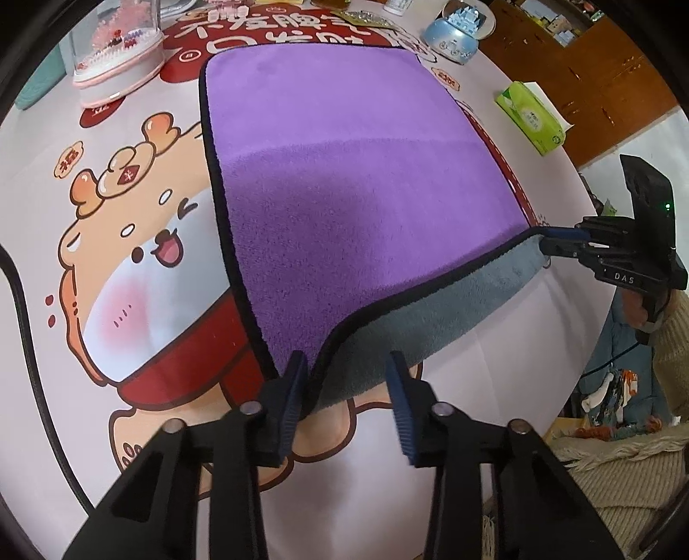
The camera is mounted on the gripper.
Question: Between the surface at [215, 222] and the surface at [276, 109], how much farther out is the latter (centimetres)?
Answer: approx. 2.6 cm

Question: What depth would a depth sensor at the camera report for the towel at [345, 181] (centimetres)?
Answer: approx. 16.9 cm

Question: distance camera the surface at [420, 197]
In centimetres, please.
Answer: approx. 18.7 cm

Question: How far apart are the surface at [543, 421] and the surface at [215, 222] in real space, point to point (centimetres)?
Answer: approx. 34.0 cm

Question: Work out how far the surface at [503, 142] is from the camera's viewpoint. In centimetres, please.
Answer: approx. 27.8 cm

